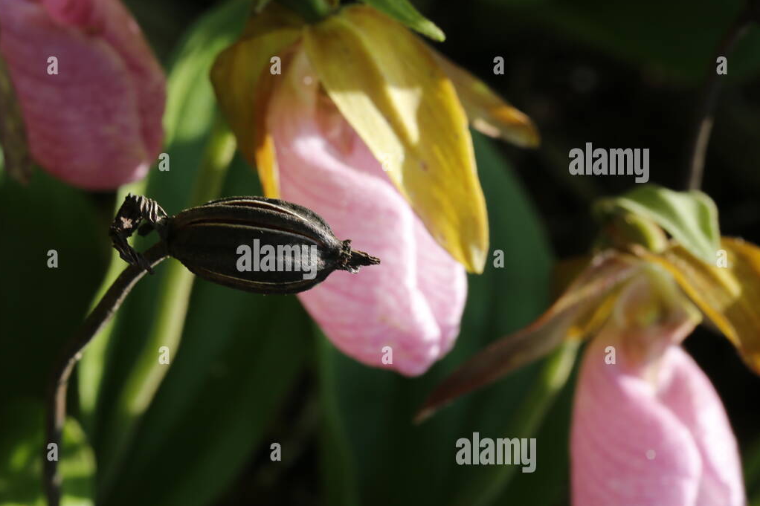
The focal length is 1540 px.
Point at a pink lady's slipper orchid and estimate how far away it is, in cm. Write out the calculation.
Position in the image: (372, 166)
Edges: (276, 4), (444, 352)
Apparent size = sqrt((444 - 276)**2 + (352 - 4)**2) = 386 px
Physical size ~ 6.4 cm
Distance = focal length * physical size / apparent size = 1540 * 6.4 / 386 = 25.5 cm
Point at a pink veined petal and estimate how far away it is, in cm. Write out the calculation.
Position in the image: (374, 228)
Edges: (287, 68), (427, 367)
Apparent size = sqrt((427 - 287)**2 + (367 - 68)**2) = 330 px
Physical size ~ 5.5 cm
Distance = focal length * physical size / apparent size = 1540 * 5.5 / 330 = 25.7 cm
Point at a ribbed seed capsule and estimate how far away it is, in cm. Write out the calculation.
Position in the image: (247, 243)
Edges: (113, 224), (378, 262)
Apparent size = sqrt((378 - 113)**2 + (262 - 224)**2) = 268 px
Physical size ~ 3.6 cm
Distance = focal length * physical size / apparent size = 1540 * 3.6 / 268 = 20.7 cm
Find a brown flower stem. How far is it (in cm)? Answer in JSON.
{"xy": [62, 393], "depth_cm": 23.8}
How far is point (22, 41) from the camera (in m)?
0.268
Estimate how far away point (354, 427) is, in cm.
32.8
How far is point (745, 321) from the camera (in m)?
0.273
